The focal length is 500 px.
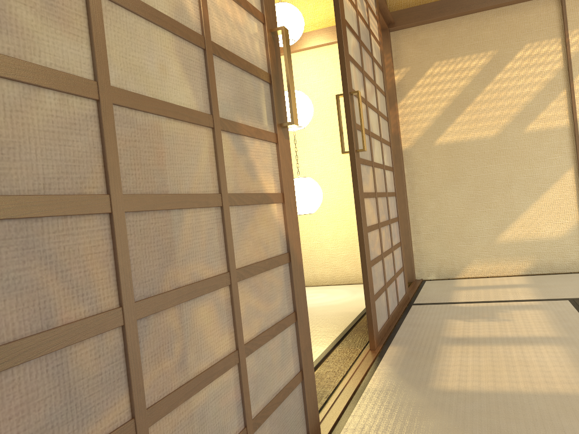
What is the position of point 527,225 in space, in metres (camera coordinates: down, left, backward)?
(0.07, -1.97, -4.16)

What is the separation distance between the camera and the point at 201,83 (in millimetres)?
1119

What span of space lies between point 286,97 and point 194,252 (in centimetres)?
316

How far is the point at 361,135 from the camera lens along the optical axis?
8.90ft

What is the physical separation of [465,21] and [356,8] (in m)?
1.81

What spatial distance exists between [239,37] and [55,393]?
39.3 inches

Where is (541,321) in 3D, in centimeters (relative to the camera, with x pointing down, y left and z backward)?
(56, -134, -267)

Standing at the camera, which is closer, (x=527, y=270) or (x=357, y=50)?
(x=357, y=50)

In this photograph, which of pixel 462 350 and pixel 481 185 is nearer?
pixel 462 350

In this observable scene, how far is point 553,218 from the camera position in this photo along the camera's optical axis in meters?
4.09

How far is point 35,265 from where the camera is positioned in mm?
661

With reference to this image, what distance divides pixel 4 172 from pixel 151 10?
0.48m

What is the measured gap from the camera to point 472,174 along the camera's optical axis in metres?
4.29

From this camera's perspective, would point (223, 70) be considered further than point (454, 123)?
No

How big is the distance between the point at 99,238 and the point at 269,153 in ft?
2.48

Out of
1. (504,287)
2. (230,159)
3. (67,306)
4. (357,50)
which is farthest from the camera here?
(504,287)

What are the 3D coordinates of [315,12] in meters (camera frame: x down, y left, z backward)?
(-1.91, -0.25, -4.68)

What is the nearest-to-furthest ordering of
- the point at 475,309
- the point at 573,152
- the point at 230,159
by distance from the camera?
the point at 230,159
the point at 475,309
the point at 573,152

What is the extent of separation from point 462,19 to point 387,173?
1816 mm

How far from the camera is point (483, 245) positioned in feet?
14.1

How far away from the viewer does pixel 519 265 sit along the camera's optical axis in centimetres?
420

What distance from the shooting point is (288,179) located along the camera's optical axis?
5.11 ft

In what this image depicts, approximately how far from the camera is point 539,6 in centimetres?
406
